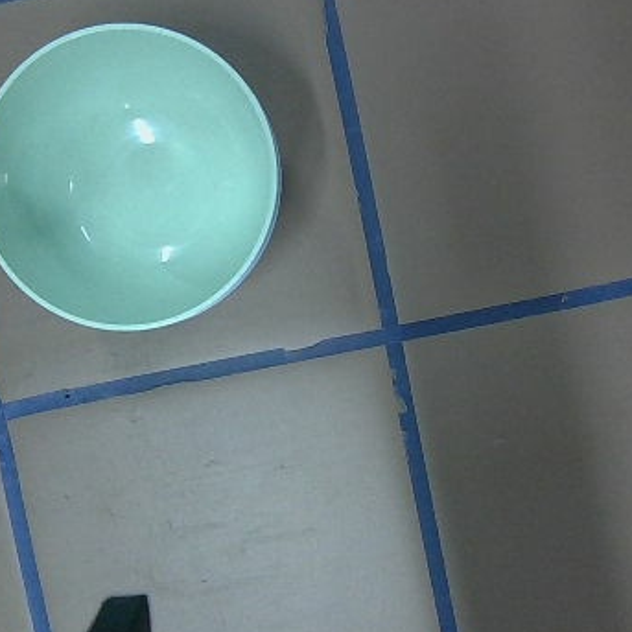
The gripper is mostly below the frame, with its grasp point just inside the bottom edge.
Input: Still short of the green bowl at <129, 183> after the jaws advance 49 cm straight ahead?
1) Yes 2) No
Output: 2) No
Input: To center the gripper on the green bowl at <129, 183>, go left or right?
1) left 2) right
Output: 1) left
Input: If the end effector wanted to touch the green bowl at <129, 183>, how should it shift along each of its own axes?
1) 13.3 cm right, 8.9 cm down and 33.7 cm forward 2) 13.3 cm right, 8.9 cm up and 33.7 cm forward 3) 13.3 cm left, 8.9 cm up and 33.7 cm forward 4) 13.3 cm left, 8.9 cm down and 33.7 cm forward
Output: 3) 13.3 cm left, 8.9 cm up and 33.7 cm forward
